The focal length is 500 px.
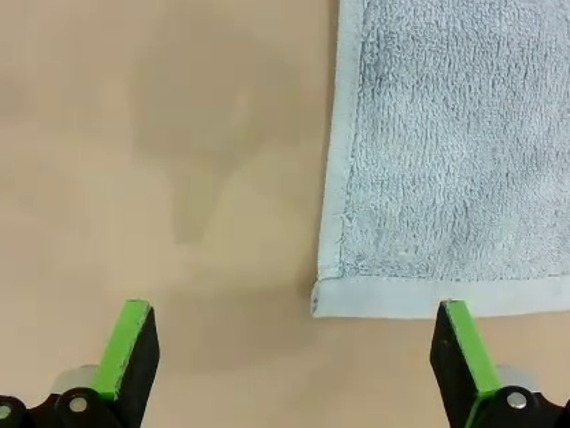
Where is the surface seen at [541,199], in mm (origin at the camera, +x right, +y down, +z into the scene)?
(91, -4, 160)

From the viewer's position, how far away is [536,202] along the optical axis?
0.160 metres

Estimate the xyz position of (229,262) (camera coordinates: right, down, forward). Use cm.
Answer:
(-1.9, 1.7, 16.8)

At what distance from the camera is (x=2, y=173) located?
153mm

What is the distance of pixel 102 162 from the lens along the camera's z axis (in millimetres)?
152

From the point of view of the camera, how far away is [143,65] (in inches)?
5.48

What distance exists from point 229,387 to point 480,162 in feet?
0.422

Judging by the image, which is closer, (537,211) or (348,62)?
(348,62)

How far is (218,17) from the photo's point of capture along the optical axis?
134mm

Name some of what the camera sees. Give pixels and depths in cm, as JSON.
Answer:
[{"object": "tan table", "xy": [74, 92], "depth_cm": 14.2}]

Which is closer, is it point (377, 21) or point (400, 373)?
point (377, 21)

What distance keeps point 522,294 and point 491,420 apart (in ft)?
0.335

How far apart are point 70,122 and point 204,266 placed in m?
0.066

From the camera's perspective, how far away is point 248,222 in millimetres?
162

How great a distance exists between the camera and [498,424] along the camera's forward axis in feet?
0.285

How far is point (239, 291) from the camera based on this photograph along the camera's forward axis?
0.173 metres

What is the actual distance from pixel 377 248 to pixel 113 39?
0.109 m

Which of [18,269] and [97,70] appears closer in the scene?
[97,70]
